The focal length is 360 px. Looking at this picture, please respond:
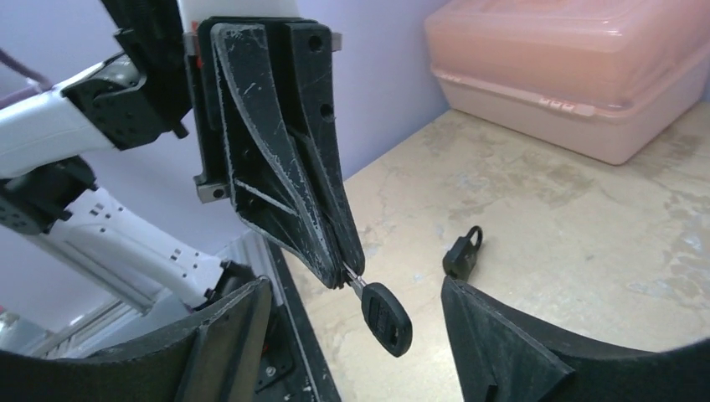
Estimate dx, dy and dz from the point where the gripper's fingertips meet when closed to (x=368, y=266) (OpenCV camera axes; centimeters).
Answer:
(1.4, 7.7, 46.9)

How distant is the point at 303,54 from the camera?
0.17 meters

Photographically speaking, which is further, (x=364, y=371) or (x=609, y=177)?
(x=609, y=177)

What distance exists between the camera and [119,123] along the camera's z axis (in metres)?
0.27

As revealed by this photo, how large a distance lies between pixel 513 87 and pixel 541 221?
0.746 feet

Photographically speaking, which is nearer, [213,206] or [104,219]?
[104,219]

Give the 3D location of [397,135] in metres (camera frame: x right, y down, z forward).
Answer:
(0.084, -0.167, 0.858)

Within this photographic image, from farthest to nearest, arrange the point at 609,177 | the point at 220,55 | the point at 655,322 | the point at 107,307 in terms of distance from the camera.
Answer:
the point at 107,307 → the point at 609,177 → the point at 655,322 → the point at 220,55

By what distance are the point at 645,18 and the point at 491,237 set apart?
325 mm

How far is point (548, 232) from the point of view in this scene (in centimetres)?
51.7

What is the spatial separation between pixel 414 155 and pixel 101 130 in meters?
0.59

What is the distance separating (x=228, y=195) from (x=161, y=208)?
0.64 metres

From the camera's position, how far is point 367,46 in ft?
2.40

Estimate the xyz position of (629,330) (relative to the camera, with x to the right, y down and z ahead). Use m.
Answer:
(0.292, 0.136, 0.392)

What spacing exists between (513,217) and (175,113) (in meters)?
0.48

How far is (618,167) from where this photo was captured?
21.26 inches

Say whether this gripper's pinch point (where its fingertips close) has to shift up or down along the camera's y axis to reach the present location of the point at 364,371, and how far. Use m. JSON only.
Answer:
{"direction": "down", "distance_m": 0.198}

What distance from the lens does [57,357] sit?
43 millimetres

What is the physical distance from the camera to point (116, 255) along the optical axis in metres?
0.46

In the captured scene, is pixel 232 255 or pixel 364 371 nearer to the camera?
pixel 364 371

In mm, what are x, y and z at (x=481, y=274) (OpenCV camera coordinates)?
(171, 97, 516)

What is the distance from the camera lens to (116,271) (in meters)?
0.75

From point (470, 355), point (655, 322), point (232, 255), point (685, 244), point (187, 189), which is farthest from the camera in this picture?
point (232, 255)

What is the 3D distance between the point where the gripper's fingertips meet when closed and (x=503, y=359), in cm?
7.4

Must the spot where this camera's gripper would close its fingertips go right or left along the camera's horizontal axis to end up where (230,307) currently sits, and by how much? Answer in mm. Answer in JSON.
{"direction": "left", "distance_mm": 34}

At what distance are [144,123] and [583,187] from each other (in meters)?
0.57

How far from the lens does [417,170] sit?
74.2cm
